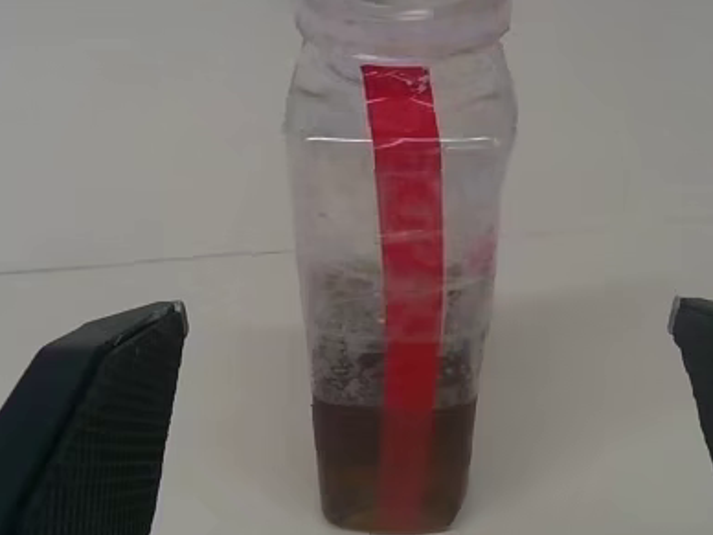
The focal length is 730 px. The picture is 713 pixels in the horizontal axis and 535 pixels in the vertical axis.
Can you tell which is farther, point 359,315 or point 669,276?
point 669,276

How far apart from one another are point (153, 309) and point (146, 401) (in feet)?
0.048

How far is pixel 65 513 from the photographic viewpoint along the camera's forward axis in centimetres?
6.6

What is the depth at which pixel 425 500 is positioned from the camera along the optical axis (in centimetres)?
19.1

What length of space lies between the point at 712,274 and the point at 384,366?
17.6 cm

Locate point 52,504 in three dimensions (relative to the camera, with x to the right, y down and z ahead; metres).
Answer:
(-0.026, 0.020, 0.063)

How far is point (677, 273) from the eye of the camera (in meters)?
0.280

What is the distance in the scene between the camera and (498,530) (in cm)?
20.1

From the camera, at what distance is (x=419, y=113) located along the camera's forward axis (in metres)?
0.129

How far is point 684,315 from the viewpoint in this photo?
99mm

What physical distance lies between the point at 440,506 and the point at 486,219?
88 mm

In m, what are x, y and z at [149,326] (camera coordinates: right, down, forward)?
(-0.025, 0.007, 0.090)

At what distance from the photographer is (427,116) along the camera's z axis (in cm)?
12.9

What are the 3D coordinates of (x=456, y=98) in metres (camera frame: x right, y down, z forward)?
(0.018, -0.030, 0.130)

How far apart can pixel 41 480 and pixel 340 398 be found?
113 millimetres

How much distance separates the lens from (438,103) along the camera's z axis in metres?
0.129

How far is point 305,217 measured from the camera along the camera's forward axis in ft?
0.480
